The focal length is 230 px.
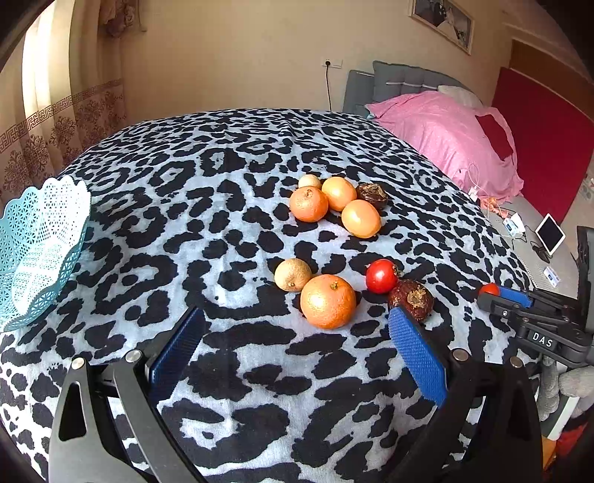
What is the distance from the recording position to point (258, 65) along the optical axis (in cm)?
123.1

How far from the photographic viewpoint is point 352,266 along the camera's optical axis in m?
0.205

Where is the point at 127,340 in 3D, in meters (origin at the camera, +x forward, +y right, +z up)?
(0.124, -0.123, -0.072)

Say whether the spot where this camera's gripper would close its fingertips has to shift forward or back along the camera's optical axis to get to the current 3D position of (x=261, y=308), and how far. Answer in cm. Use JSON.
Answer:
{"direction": "forward", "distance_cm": 3.6}

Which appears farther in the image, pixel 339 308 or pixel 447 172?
pixel 447 172

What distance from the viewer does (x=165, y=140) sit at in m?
0.346

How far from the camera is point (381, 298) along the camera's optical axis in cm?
18.5

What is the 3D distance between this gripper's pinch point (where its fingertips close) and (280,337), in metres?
0.038

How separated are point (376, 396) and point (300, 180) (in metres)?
0.236

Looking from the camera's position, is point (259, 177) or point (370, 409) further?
point (259, 177)

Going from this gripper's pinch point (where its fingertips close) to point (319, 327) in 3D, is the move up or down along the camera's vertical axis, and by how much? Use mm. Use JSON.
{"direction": "down", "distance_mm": 24}

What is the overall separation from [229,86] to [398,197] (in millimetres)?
1548

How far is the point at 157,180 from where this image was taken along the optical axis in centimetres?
26.3

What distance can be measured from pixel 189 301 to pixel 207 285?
20 mm

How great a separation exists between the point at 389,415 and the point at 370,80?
6.502ft

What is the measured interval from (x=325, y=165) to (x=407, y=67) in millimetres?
1862

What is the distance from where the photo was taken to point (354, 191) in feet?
0.799

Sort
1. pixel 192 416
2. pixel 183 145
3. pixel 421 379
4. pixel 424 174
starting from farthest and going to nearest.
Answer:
1. pixel 424 174
2. pixel 183 145
3. pixel 192 416
4. pixel 421 379

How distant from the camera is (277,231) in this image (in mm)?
225

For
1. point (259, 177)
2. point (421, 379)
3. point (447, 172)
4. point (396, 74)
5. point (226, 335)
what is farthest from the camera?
point (396, 74)

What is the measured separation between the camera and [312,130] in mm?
428

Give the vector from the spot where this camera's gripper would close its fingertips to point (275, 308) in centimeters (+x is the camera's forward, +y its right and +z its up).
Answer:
(3.8, -1.4, -1.4)

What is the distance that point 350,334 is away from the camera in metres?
0.157

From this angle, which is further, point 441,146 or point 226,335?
point 441,146

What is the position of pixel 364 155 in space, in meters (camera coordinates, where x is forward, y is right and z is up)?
(0.370, 0.122, 0.156)

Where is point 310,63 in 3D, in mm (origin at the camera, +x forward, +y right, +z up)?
(1308, 115, 1336)

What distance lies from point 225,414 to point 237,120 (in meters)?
0.496
